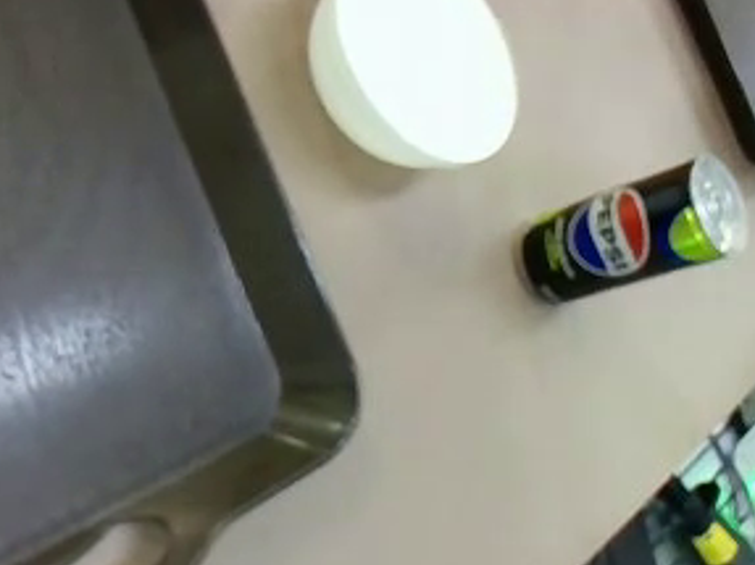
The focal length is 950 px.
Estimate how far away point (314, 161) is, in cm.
42.9
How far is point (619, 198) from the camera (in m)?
0.452
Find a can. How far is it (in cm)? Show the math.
Location: (658, 224)
Endpoints: (616, 190), (647, 276)
Span in pixels = sqrt((647 - 616)^2 + (276 - 190)^2) = 91 px
Physical span: about 4.5 cm
Depth = focal length * physical span / span in pixels = 950 * 4.5 / 91 = 47.0 cm
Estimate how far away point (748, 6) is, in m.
0.791
